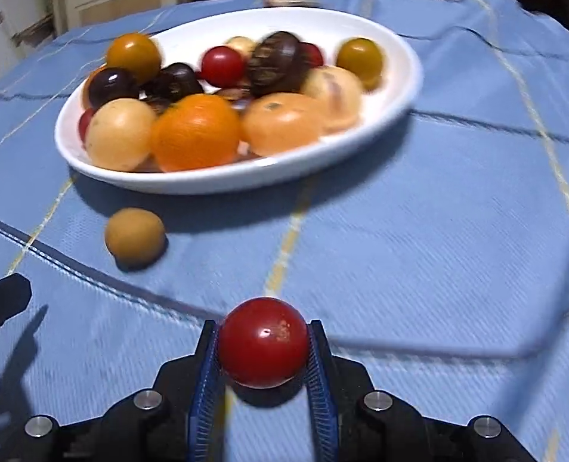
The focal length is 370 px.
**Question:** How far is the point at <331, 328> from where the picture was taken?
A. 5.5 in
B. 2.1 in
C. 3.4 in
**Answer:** A

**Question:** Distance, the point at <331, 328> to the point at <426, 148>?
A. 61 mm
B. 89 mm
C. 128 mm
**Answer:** C

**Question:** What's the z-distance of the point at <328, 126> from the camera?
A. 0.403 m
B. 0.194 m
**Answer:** B

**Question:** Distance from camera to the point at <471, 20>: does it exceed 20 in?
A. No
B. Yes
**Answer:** A

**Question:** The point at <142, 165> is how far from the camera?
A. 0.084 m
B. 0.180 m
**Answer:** B

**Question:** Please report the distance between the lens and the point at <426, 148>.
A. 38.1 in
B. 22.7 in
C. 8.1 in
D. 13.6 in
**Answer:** C

